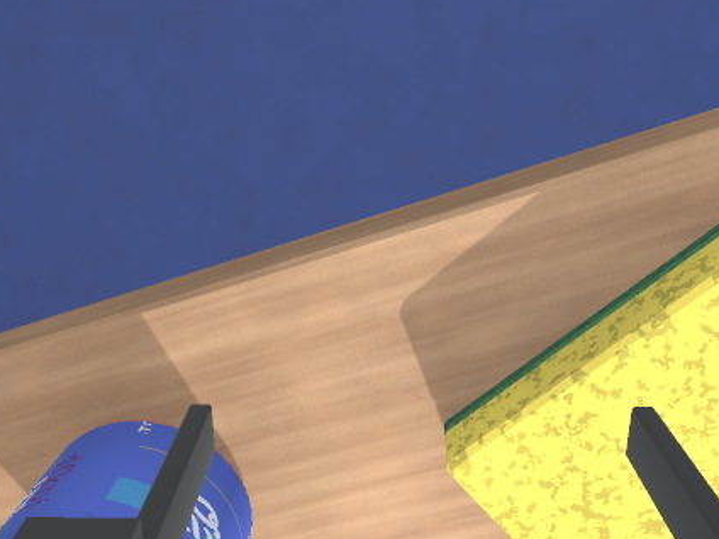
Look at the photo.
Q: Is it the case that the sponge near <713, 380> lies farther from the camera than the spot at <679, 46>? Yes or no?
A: No.
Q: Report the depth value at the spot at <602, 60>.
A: 84.7 centimetres.
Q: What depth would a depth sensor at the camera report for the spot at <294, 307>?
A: 24.4 centimetres.
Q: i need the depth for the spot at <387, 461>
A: 25.9 centimetres.
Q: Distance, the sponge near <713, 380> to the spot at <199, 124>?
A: 76.7 centimetres.
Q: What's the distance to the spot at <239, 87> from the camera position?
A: 88.1 centimetres.
